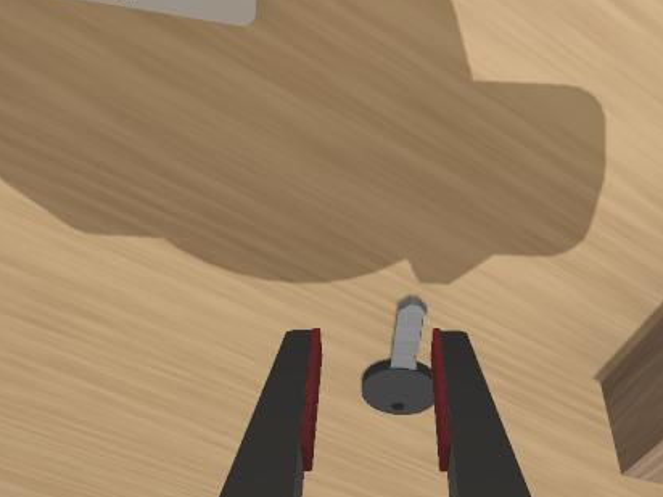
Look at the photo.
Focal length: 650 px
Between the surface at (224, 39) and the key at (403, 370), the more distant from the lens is the key at (403, 370).
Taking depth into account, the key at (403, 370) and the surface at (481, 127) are 7.9 cm apart.
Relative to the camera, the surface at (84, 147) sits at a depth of 14.8 cm.
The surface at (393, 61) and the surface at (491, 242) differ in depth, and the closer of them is the surface at (393, 61).
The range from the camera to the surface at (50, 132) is 14.6 cm.
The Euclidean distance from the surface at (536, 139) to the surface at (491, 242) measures 2.9 cm.
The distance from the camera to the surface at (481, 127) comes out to 13.2 cm.
